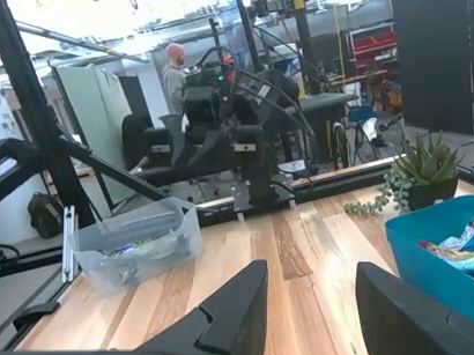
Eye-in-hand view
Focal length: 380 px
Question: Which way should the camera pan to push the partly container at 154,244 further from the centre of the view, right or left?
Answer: right

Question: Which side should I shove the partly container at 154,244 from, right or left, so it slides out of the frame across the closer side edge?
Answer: right

